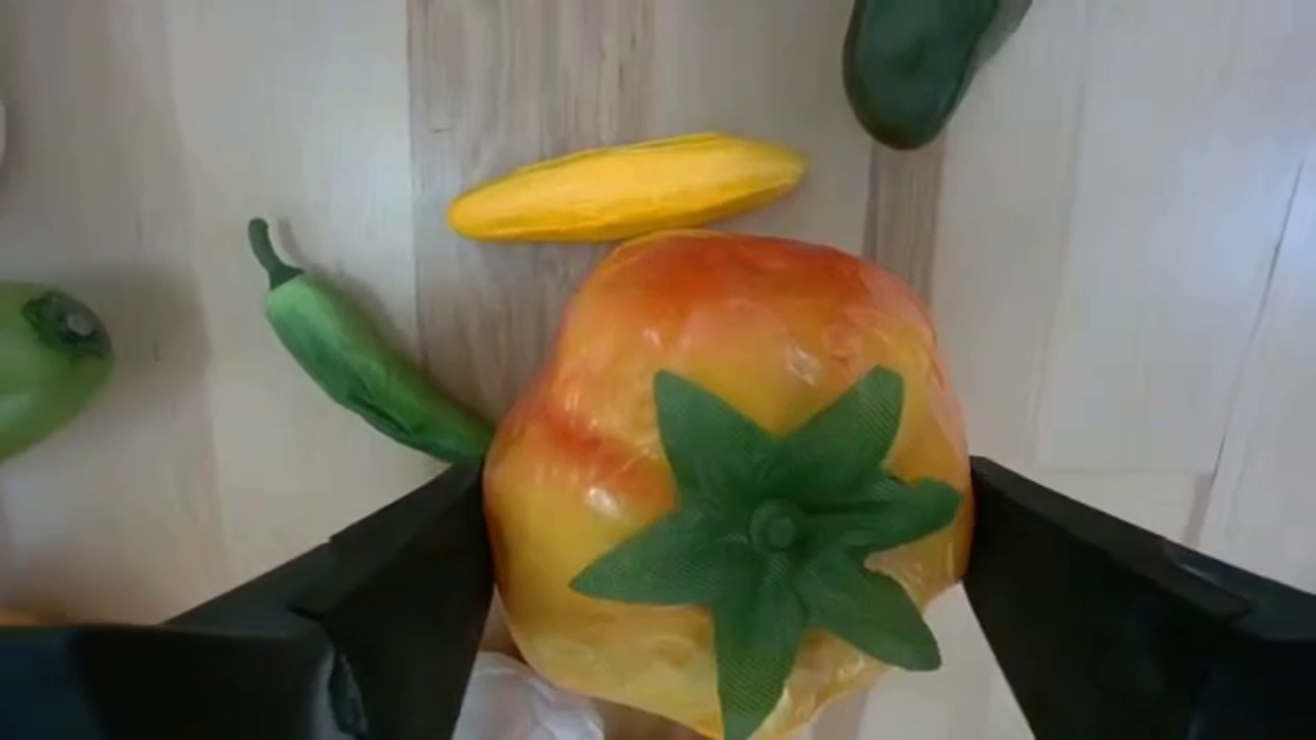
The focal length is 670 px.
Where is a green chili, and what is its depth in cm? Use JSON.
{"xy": [360, 371], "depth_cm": 12.4}
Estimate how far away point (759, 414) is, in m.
0.08
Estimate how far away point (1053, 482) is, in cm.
14.6
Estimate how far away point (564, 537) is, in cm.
8.3
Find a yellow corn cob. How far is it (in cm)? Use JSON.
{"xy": [628, 188], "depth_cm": 11.8}
